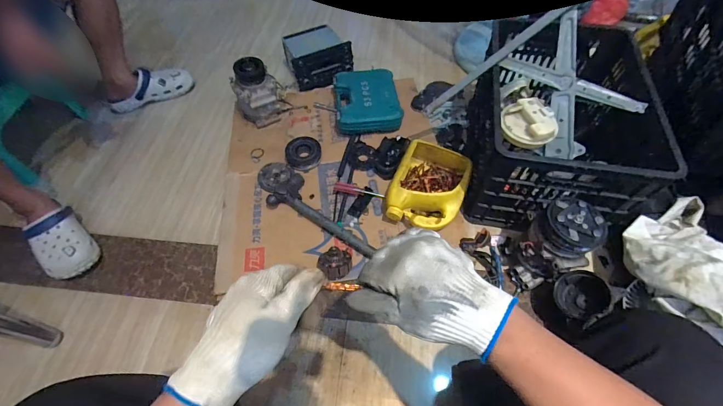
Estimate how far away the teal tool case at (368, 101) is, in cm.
108.6
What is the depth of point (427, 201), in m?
0.807
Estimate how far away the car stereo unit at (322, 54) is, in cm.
120.4
